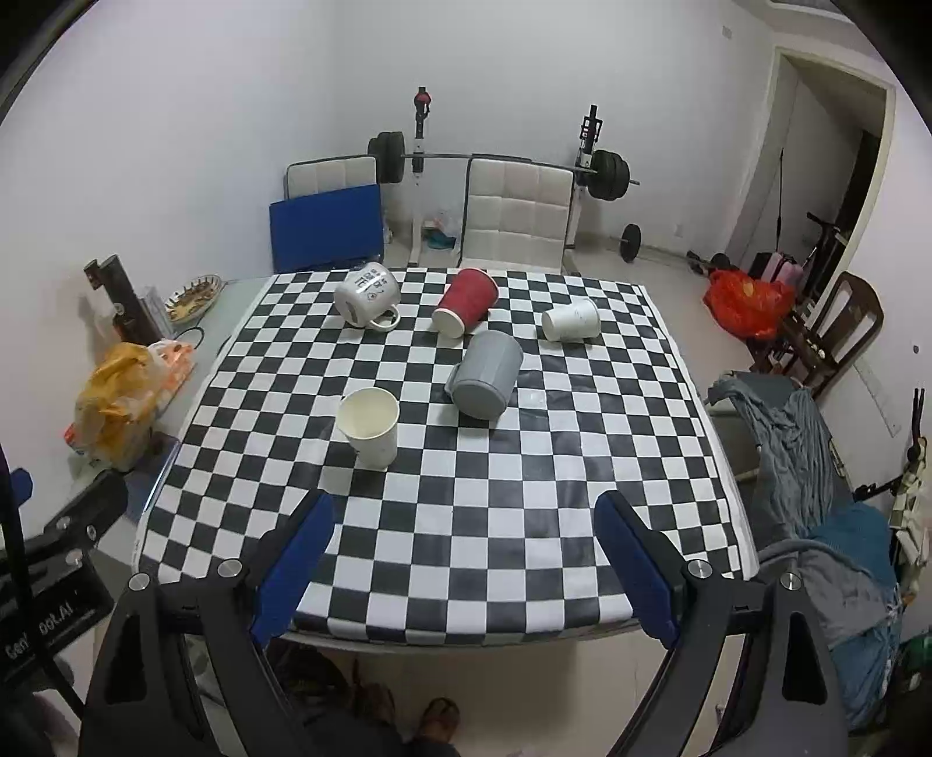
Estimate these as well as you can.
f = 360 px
1. From the camera's view, does putting your hand on the left side of the white printed mug @ (369, 296) and pushing move the white printed mug @ (369, 296) toward the small white cup @ (572, 319)?
A: no
B: yes
B
2. If the robot exchanged the positions of the small white cup @ (572, 319) and the white paper cup @ (370, 427), would the white paper cup @ (370, 427) appear on the left or right of the small white cup @ (572, 319)?
A: left
B: right
B
